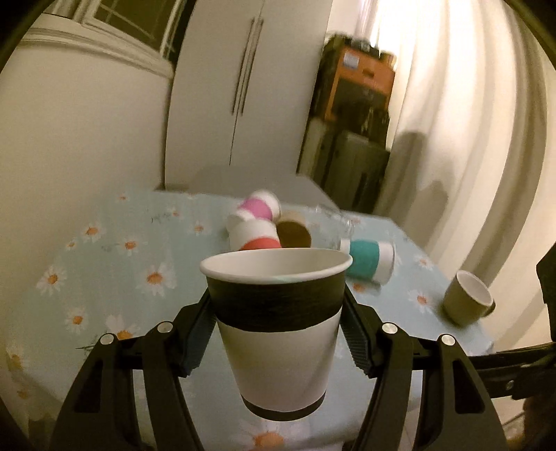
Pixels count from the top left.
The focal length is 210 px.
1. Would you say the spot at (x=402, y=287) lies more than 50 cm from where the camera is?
no
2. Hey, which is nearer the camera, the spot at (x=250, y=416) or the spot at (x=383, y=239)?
the spot at (x=250, y=416)
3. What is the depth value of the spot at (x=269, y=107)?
approx. 130.3 cm
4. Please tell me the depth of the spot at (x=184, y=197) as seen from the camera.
approx. 47.8 cm
